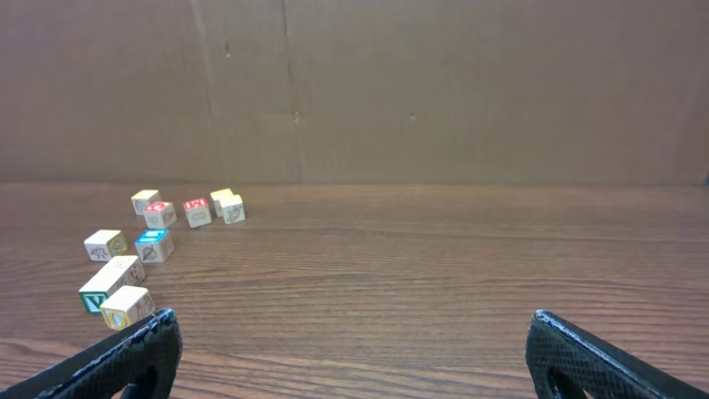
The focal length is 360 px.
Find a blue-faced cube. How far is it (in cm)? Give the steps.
Pixel: (153, 243)
Opposite edges: (153, 229), (155, 262)
Size in the image = sqrt((155 - 153)^2 + (262 - 229)^2) = 33 px
Real size ≈ 4.1 cm
Distance = focal length * real size / size in the image = 360 * 4.1 / 33 = 44.7 cm
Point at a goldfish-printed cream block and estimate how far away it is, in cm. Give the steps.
Pixel: (106, 245)
Opposite edges: (88, 253), (123, 235)
Size in the image = sqrt((123 - 88)^2 + (253 - 235)^2) = 39 px
Real size ≈ 4.7 cm
Distance = focal length * real size / size in the image = 360 * 4.7 / 39 = 43.4 cm
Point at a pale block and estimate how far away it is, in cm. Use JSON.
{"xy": [129, 305], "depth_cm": 33.6}
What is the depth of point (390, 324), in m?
0.336
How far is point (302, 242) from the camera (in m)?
0.471
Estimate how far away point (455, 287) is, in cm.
37.9
